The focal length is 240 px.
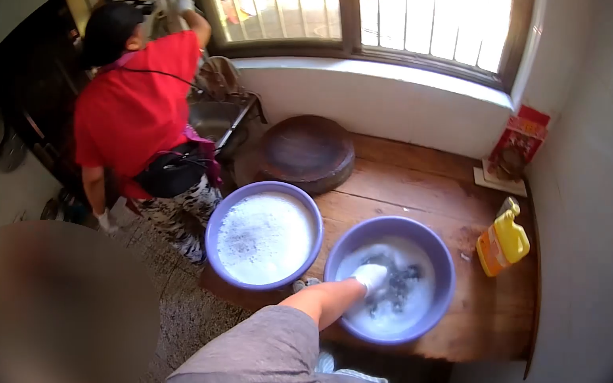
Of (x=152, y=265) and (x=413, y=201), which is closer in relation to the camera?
(x=413, y=201)

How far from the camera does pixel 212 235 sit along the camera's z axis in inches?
27.47

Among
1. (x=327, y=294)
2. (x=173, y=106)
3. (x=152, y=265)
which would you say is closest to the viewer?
(x=327, y=294)

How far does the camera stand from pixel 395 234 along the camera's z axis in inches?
26.28

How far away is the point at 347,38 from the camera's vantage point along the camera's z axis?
0.84 metres

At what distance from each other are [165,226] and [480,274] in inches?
47.72

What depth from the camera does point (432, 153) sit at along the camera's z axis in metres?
0.94

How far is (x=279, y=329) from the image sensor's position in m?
0.25

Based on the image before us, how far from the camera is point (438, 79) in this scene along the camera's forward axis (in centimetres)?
81.3

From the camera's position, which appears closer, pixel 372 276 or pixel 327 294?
pixel 327 294

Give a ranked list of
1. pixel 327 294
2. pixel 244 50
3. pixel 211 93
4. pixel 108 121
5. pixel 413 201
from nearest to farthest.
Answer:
pixel 327 294 < pixel 108 121 < pixel 413 201 < pixel 244 50 < pixel 211 93

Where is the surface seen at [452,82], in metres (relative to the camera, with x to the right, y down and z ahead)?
(0.614, -0.451, 0.812)

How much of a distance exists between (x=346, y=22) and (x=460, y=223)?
2.868 ft

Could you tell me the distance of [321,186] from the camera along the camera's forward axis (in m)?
0.87

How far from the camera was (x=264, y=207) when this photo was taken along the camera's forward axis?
0.77m

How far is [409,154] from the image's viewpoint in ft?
3.15

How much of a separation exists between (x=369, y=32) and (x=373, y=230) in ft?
2.90

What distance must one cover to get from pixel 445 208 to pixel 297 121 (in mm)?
720

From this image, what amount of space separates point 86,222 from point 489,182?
3010mm

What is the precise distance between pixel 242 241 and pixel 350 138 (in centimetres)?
57.3

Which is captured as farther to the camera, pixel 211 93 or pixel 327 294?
pixel 211 93

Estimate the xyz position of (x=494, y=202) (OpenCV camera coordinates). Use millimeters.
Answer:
(790, 51, 804)

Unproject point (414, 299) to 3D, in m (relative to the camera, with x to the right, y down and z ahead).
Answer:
(0.308, 0.309, 0.601)
